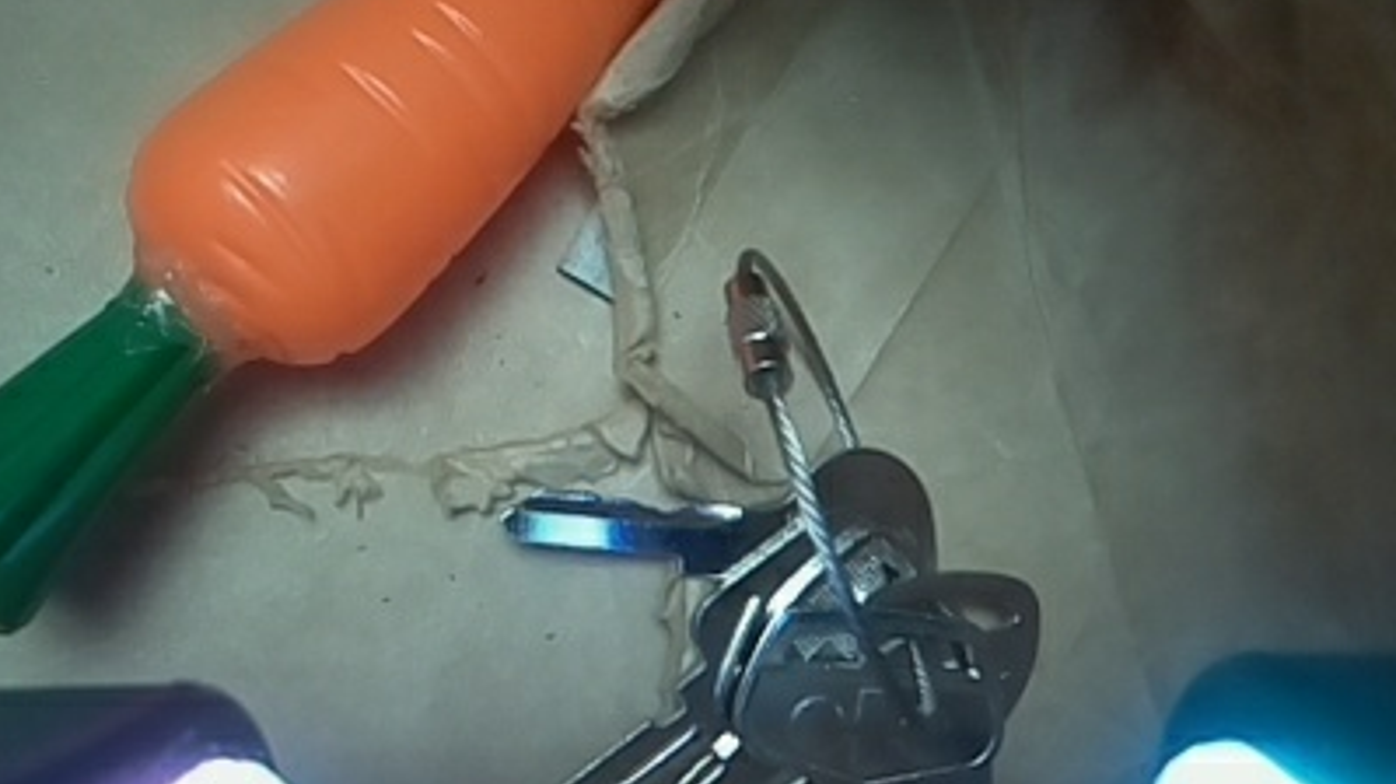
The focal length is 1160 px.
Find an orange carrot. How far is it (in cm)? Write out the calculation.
Position in the image: (316, 183)
Endpoints: (233, 68), (435, 271)
Span in the image = sqrt((435 - 233)**2 + (271 - 68)**2) = 286 px
Physical span ~ 2.6 cm
Distance = focal length * physical span / span in the image = 1160 * 2.6 / 286 = 10.5 cm
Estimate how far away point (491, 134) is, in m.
0.112
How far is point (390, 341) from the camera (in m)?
0.128
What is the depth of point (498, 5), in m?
0.113
